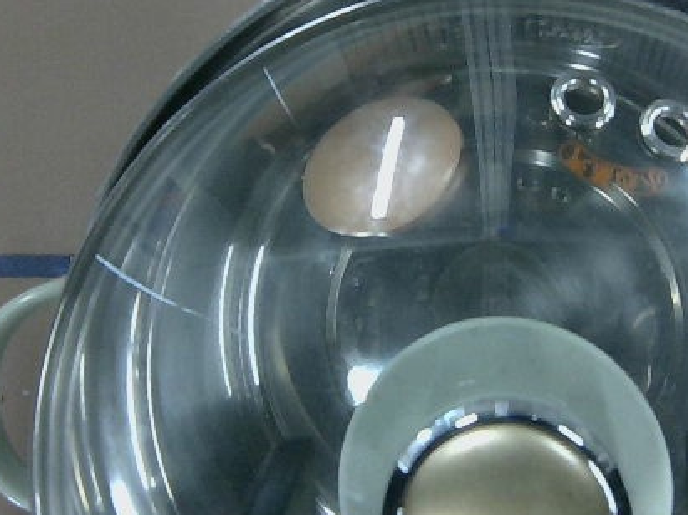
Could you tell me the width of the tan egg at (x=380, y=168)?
5.9 centimetres
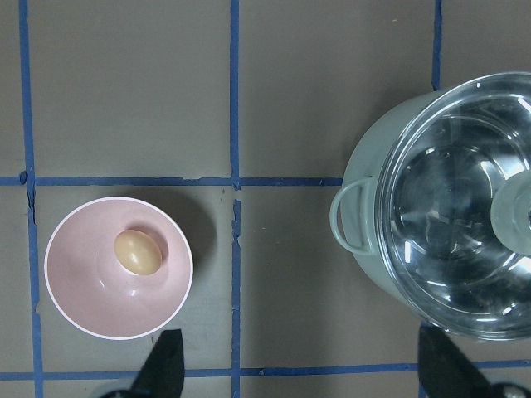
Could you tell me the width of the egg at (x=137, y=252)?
5.8 centimetres
